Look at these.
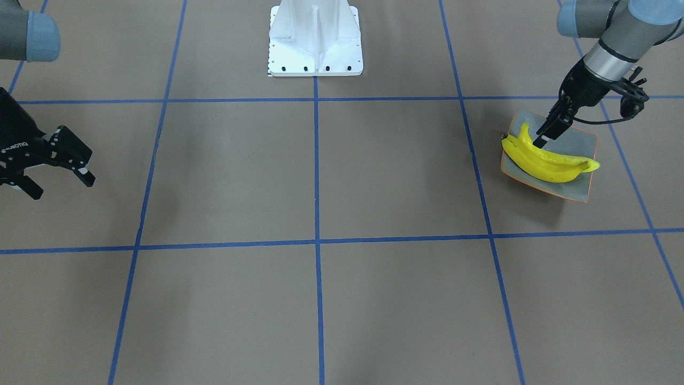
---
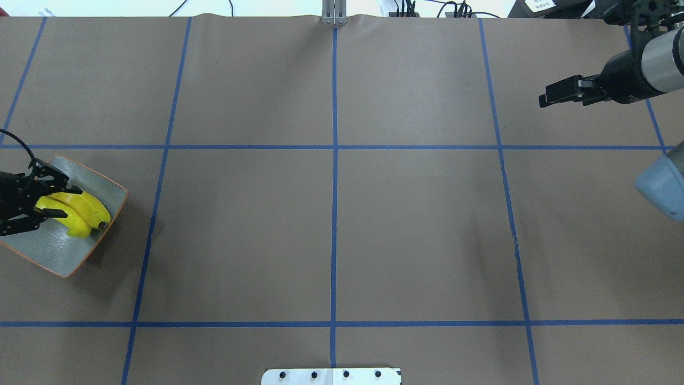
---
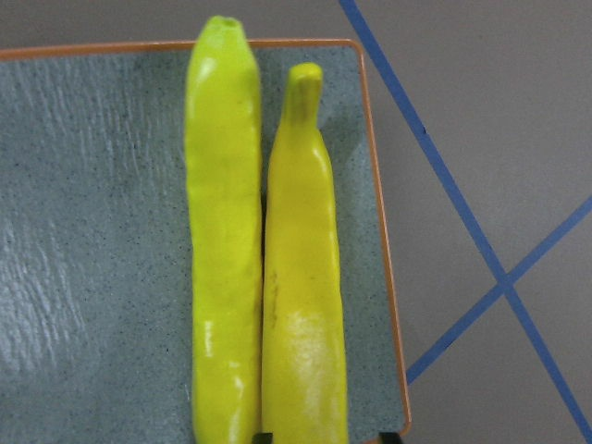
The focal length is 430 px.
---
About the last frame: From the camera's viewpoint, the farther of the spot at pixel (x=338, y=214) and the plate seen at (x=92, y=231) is the spot at pixel (x=338, y=214).
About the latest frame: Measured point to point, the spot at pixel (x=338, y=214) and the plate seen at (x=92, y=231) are 4.6 inches apart.
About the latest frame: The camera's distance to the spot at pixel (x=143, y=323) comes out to 7.7 inches.
